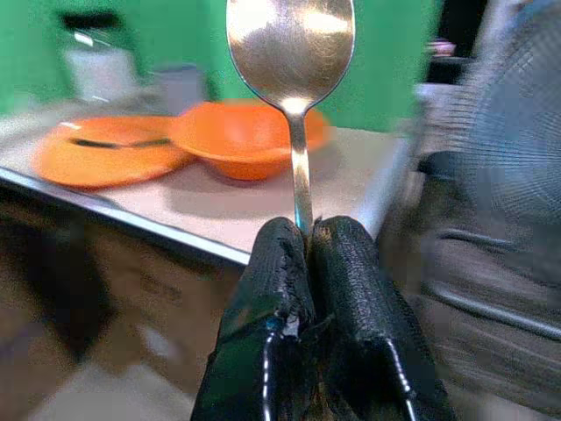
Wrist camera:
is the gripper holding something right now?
Yes, it has a metal spoon pinched between its fingers.
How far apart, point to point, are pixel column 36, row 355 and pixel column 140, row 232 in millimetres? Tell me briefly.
It comes to 698 mm.
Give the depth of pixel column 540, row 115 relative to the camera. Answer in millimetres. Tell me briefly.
Looks like 507 mm.
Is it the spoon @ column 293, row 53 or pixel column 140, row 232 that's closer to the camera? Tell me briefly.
Going with the spoon @ column 293, row 53.
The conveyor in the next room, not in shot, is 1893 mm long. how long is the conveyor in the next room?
The conveyor is 1893 mm long.
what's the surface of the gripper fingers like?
They're black and wrinkled, with shiny highlights on the lower part.
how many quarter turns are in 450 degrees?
450 degrees is 5 quarter turns, at 90 degrees each.
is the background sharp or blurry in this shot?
The background is blurry, including the table and the things on it.
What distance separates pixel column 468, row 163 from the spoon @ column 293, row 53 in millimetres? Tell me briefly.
Approximately 572 mm.
